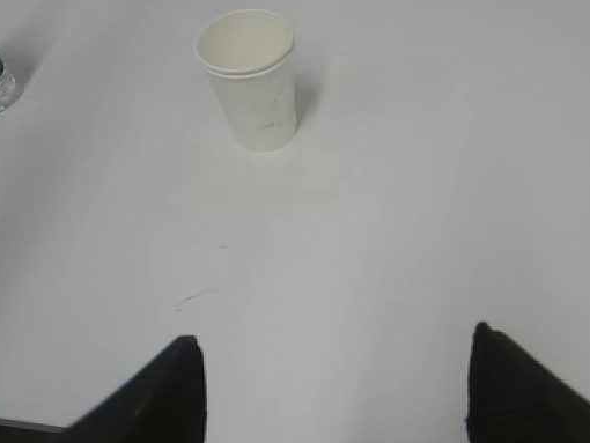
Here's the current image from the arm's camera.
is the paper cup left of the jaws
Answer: yes
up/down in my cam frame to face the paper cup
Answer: up
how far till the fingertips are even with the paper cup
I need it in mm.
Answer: 365 millimeters
